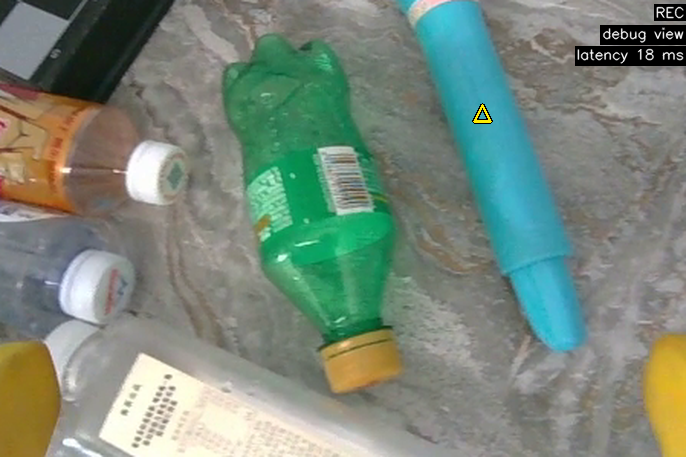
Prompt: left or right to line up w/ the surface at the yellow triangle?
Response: right

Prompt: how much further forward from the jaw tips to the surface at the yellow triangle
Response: around 183 millimetres

